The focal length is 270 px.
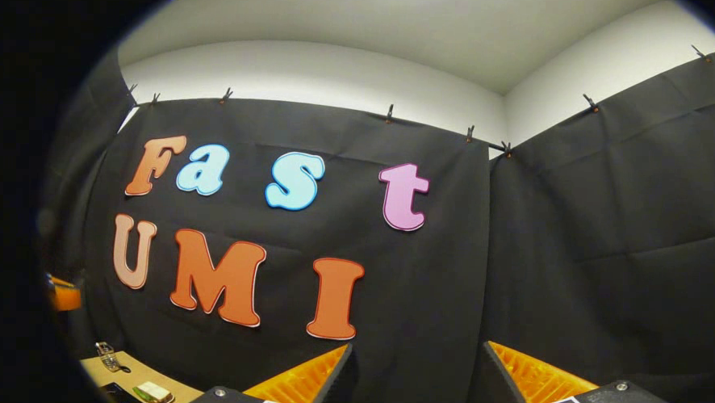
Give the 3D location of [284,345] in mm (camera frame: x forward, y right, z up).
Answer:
(661, -253, -477)

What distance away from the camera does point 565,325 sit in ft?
1.414

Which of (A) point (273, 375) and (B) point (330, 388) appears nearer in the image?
(B) point (330, 388)

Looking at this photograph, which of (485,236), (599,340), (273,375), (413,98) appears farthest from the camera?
(413,98)

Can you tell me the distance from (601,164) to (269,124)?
1.207 m

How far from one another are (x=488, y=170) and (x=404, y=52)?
6.754ft

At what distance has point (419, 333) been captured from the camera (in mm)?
676

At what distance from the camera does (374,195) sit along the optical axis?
861 mm

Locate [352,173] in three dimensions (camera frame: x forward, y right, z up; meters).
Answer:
(0.898, -0.020, 0.111)

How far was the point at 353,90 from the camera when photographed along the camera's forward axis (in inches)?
81.89

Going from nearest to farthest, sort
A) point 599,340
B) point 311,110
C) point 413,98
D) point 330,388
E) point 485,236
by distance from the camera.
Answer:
point 330,388 → point 599,340 → point 485,236 → point 311,110 → point 413,98

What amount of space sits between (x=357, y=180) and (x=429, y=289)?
18.51 inches

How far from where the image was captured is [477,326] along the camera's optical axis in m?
0.663

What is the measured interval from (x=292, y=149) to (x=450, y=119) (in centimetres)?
165.5

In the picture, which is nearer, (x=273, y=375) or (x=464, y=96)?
(x=273, y=375)

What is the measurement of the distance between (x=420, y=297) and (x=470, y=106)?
2185 mm

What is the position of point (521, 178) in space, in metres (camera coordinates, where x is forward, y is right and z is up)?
(0.864, 0.631, 0.123)

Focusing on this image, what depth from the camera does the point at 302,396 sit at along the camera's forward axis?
81 millimetres

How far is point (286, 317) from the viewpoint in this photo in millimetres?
695

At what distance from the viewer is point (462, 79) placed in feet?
7.512

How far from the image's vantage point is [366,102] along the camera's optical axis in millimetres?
2050

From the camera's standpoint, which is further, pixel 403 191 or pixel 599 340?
pixel 403 191

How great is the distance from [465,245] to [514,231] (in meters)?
0.202
